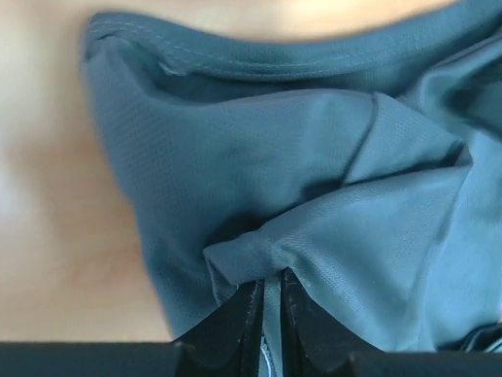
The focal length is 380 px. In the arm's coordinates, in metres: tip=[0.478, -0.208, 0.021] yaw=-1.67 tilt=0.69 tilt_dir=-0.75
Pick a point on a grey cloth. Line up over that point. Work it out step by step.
Grey cloth: pixel (321, 159)
Going straight down, the gripper lands at: (265, 275)
Error right in the picture ≈ 0.016 m
Error up in the picture ≈ 0.047 m
Picture right, in the arm's axes = (cos(yaw), sin(yaw)) = (cos(-1.67), sin(-1.67)) = (-0.099, -0.995)
Picture up, in the arm's axes = (-sin(yaw), cos(yaw)) = (0.995, -0.099)
Move = error right · picture right + error up · picture up = 0.016 · (-0.099, -0.995) + 0.047 · (0.995, -0.099) = (0.045, -0.021) m
Goal = tip + move = (0.478, -0.208) + (0.045, -0.021) = (0.523, -0.229) m
Length of the move = √(0.045² + (-0.021)²) = 0.050 m
Lined up to begin with (within 0.02 m)? 0.050 ≥ 0.02, so no
